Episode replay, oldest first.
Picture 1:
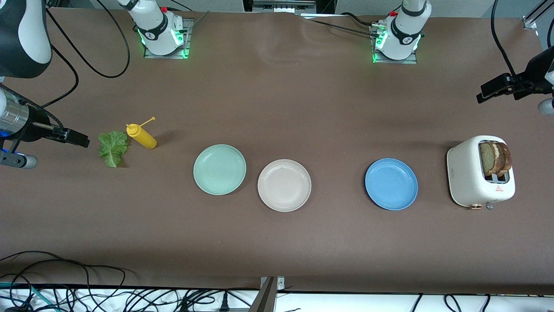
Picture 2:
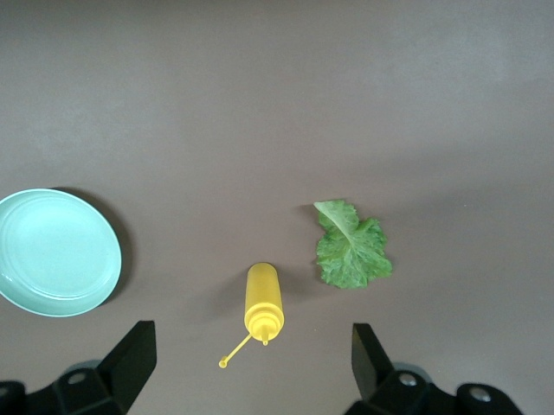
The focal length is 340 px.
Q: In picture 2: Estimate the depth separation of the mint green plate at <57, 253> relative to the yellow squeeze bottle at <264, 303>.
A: 10.2 cm
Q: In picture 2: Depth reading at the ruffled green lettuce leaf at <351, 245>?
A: 51.3 cm
